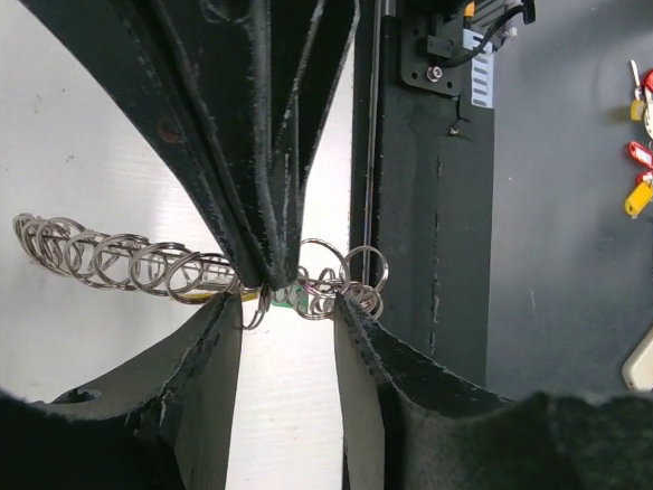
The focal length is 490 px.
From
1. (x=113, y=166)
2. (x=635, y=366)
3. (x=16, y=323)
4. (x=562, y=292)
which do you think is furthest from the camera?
(x=635, y=366)

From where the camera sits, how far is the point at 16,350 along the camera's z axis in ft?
0.95

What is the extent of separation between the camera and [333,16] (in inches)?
5.02

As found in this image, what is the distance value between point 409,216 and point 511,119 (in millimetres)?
163

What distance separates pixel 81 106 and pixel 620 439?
35.0 centimetres

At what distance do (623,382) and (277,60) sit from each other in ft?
2.00

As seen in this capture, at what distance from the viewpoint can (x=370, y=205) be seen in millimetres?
427

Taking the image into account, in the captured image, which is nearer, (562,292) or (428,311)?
(428,311)

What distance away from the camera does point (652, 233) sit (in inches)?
23.56

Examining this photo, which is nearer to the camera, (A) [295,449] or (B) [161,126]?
(B) [161,126]

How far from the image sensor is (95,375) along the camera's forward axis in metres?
0.31

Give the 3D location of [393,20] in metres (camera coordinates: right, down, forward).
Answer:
(0.059, -0.199, 0.434)

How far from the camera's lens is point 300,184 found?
0.14 meters

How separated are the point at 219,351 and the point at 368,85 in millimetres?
366

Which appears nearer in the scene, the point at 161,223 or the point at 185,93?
the point at 185,93

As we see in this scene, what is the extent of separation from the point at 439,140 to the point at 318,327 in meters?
0.21

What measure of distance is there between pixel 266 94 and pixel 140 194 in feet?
0.86

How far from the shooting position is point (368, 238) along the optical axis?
16.70 inches

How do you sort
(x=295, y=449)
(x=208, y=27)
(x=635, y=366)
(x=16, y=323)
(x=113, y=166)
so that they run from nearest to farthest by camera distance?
(x=208, y=27), (x=16, y=323), (x=113, y=166), (x=295, y=449), (x=635, y=366)

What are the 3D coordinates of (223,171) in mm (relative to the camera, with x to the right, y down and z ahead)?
(-23, -16, 106)

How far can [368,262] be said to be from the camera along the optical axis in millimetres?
419

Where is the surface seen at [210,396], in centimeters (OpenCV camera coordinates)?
(-2.2, 2.9, 9.3)

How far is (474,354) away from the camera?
466 millimetres
